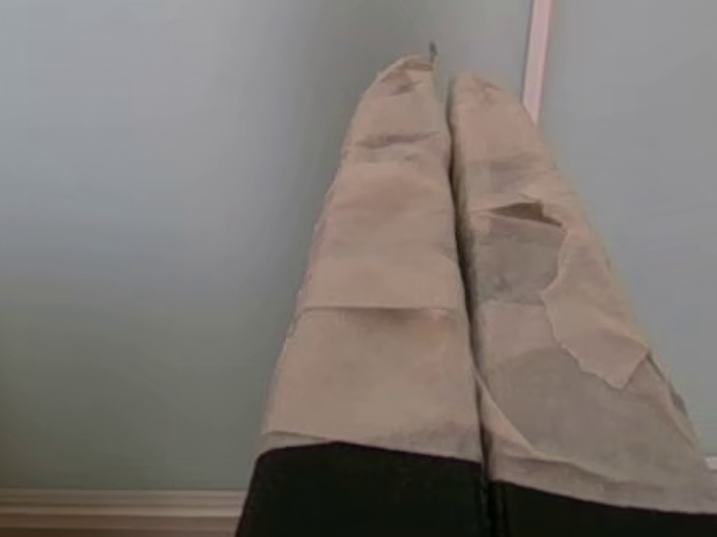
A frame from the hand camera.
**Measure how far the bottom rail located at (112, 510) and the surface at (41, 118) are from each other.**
~37.5 cm

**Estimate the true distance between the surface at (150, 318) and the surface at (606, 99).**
About 36.5 cm.

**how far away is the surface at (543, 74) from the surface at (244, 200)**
Close to 21.9 cm.

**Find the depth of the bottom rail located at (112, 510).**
It's about 90.5 cm away.

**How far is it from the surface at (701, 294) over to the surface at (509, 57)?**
24.7 cm or so.

